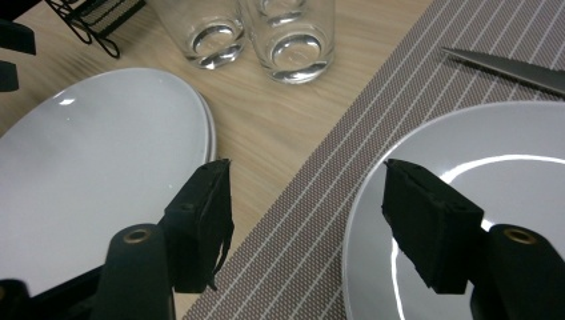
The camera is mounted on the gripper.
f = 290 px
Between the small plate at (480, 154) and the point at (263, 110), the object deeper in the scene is the point at (263, 110).
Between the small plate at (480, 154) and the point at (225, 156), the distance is 0.168 m.
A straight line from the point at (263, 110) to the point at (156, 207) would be 0.108 m long.
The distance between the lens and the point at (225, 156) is 0.219 m.
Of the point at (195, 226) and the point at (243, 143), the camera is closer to the point at (195, 226).
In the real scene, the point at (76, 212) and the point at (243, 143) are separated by 0.134 m, point to point.
